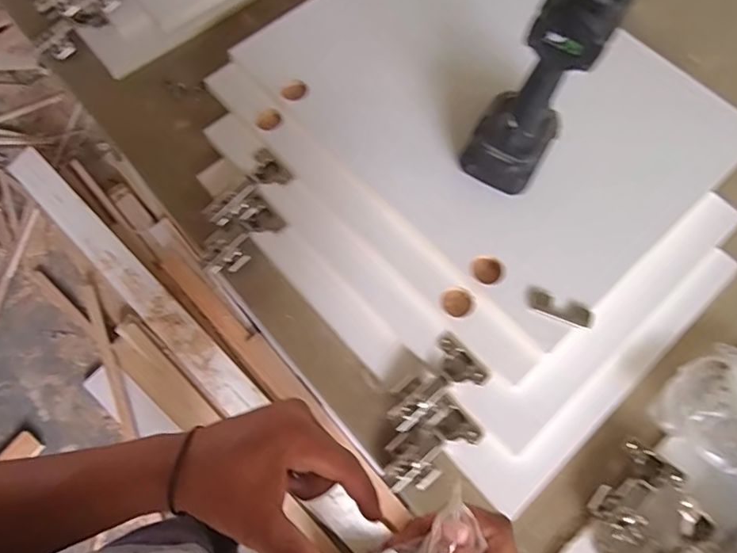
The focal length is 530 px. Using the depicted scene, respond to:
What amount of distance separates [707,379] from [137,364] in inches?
47.57

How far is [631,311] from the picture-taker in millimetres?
600

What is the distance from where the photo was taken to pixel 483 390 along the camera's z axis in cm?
56.2

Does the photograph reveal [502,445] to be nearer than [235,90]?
Yes

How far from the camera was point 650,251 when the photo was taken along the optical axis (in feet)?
1.97

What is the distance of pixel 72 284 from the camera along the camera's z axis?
139.0 centimetres

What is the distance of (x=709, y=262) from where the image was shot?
64.5 centimetres

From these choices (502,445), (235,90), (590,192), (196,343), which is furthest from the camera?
(196,343)

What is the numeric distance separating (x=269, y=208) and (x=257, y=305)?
119 millimetres

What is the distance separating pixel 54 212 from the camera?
1422 millimetres

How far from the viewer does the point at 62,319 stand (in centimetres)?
137.2

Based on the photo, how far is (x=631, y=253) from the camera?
1.961 ft

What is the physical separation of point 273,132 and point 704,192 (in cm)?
51.0

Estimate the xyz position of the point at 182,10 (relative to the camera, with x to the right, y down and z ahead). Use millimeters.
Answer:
(-260, -372, 711)

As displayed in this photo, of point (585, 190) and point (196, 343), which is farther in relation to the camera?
point (196, 343)

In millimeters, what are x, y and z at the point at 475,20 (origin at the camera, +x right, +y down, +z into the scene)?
(141, -339, 706)

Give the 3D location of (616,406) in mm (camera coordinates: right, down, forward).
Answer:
(264, 139, 590)

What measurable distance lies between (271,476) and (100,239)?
1.29 m

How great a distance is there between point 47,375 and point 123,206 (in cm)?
50.2

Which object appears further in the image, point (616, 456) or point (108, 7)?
point (108, 7)

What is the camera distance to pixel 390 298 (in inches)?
25.05

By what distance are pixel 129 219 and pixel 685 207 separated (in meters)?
1.33

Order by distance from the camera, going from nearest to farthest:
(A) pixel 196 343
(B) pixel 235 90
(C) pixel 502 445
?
(C) pixel 502 445, (B) pixel 235 90, (A) pixel 196 343
